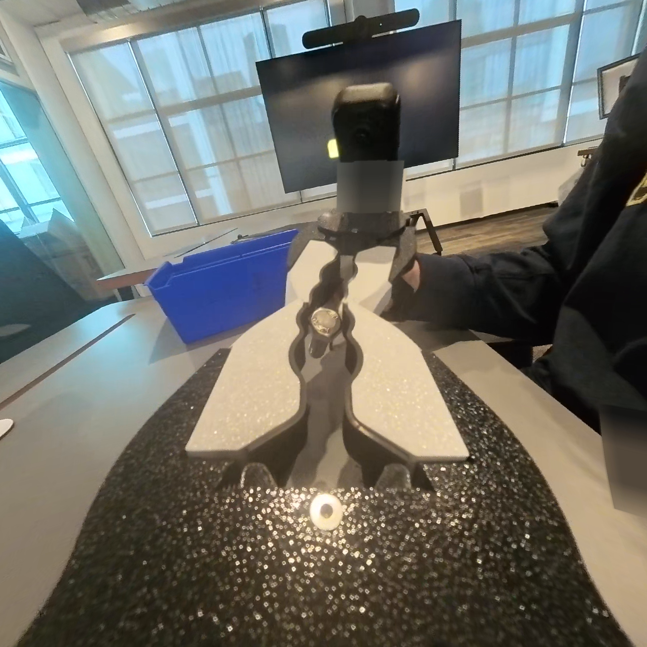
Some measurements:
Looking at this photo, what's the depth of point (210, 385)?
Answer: ~81 millimetres
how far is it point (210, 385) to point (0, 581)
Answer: ~220 millimetres
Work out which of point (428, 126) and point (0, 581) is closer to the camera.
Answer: Point (0, 581)
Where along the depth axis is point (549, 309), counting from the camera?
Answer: ~290 millimetres
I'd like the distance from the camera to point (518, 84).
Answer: ~3340 millimetres
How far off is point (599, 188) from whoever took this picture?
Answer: ~229 millimetres
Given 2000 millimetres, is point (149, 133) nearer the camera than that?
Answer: No
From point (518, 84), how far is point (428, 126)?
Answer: ~2110 millimetres
